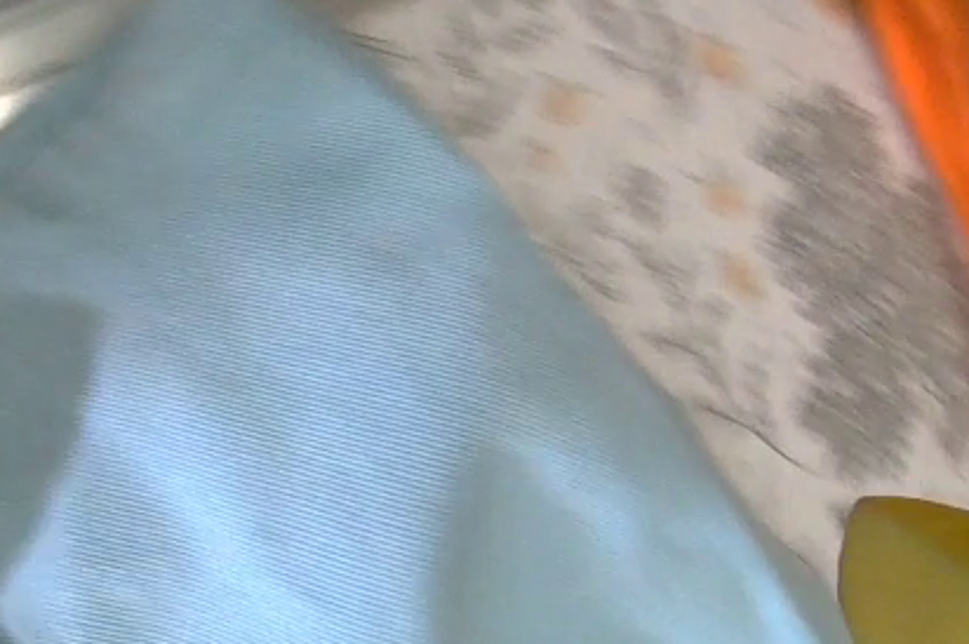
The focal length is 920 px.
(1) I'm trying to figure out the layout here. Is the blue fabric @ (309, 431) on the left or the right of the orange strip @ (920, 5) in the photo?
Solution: left
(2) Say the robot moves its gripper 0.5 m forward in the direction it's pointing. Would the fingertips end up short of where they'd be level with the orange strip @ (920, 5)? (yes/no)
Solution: no
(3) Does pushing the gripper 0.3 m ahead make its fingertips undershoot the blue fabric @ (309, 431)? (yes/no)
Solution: no
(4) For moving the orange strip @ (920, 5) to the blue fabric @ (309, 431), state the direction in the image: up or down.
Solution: down
